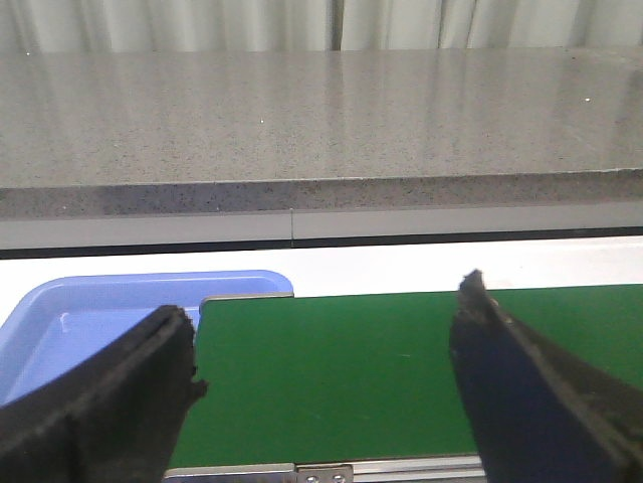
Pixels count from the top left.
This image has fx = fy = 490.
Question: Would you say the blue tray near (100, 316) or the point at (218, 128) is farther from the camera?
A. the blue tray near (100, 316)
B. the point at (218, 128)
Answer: B

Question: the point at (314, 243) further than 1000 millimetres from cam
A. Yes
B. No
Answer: B

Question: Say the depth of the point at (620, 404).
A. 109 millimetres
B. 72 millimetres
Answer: B

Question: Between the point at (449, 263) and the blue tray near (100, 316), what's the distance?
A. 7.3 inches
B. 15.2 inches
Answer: B

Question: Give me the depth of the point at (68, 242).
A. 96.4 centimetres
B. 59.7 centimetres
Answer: B

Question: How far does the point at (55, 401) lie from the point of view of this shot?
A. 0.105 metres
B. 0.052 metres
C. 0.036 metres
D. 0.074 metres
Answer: D

